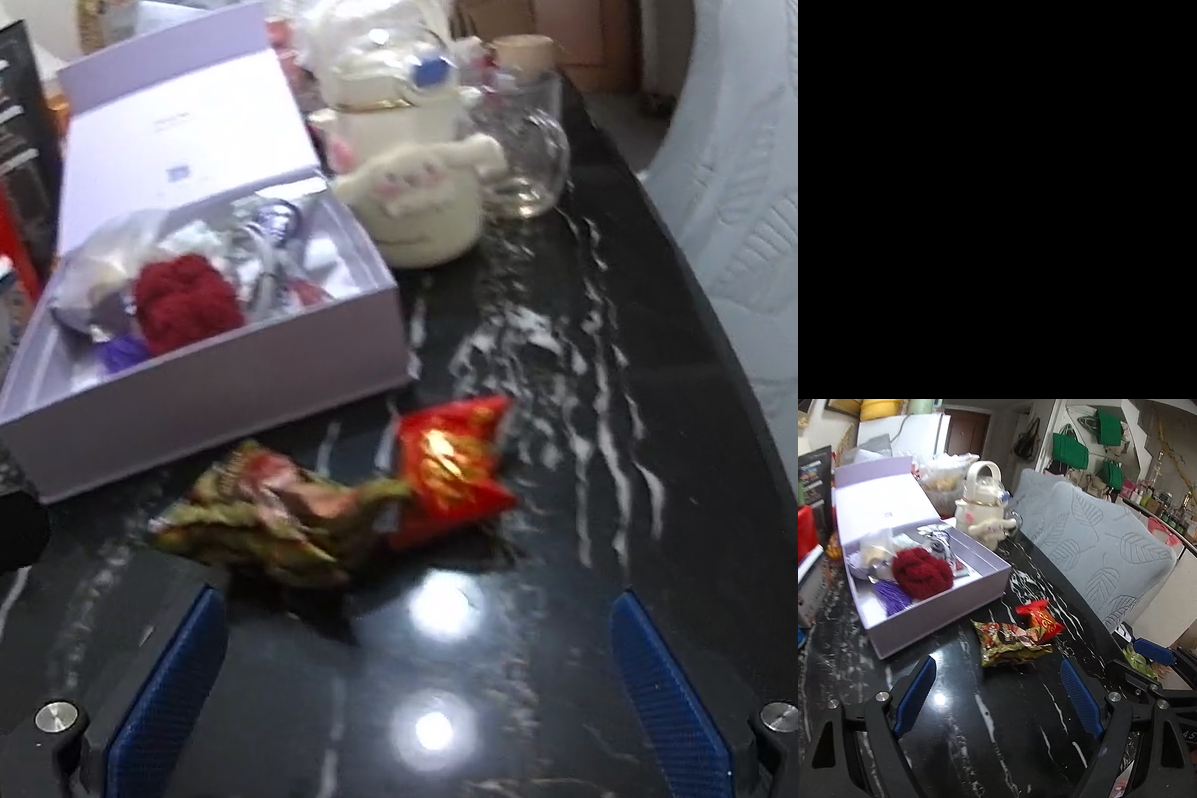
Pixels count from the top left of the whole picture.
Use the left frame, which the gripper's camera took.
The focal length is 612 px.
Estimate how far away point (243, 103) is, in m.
0.486
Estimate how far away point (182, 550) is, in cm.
22.5
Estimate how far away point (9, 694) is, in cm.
20.8
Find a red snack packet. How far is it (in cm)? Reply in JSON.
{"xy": [448, 467], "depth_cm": 23.7}
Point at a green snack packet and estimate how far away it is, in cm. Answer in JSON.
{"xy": [274, 516], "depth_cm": 20.9}
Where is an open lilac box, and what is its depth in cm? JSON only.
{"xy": [235, 402], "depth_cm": 29.8}
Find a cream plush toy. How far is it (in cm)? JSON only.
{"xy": [408, 184], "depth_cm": 34.4}
